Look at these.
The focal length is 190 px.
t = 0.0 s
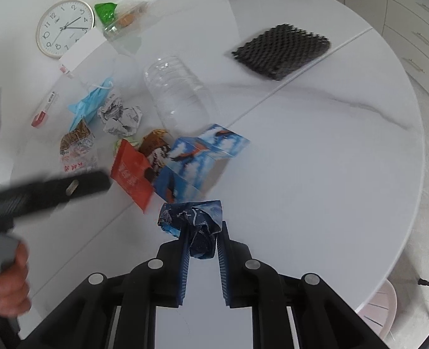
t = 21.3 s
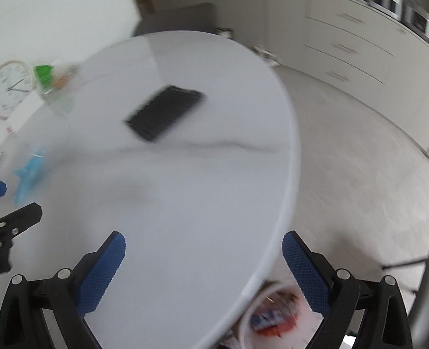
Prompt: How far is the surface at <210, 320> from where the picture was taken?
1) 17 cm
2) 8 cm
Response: 1) 17 cm

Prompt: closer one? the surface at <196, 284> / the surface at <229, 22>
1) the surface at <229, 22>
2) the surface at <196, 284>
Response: 2) the surface at <196, 284>

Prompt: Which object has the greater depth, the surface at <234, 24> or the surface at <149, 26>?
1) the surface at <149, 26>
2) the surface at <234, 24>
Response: 2) the surface at <234, 24>

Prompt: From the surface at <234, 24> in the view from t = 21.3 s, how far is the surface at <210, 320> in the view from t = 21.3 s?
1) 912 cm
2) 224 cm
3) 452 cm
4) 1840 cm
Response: 2) 224 cm

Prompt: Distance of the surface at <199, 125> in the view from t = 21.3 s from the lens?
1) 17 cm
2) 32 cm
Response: 2) 32 cm

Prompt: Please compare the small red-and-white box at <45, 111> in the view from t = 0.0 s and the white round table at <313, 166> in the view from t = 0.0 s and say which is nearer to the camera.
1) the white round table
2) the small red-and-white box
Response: 1) the white round table

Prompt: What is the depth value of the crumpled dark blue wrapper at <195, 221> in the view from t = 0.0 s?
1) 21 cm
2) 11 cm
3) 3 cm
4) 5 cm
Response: 2) 11 cm

